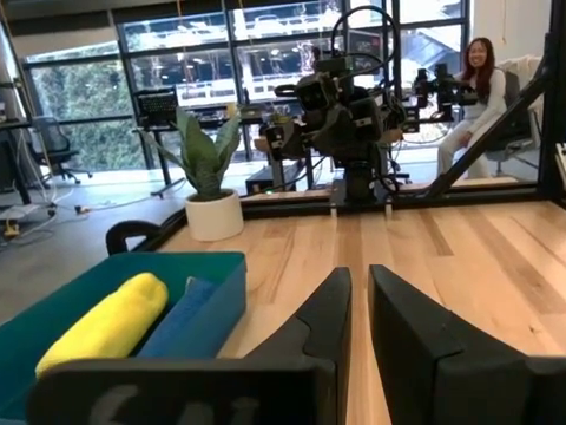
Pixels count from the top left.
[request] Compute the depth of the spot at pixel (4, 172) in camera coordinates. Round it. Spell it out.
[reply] Three hundred sixty-nine centimetres.
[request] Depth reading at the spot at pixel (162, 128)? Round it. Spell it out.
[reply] Three hundred sixty-eight centimetres.
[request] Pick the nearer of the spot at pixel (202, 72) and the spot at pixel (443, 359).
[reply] The spot at pixel (443, 359).
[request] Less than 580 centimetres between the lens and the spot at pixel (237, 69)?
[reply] Yes.
